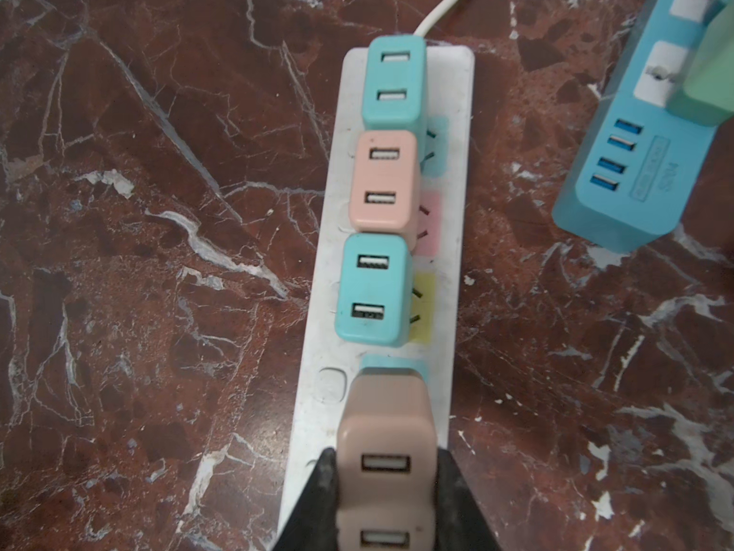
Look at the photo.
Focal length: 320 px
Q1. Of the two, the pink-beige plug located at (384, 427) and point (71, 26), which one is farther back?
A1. Point (71, 26)

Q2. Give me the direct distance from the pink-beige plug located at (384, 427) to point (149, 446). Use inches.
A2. About 8.0 inches

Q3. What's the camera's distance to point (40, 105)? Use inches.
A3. About 11.2 inches

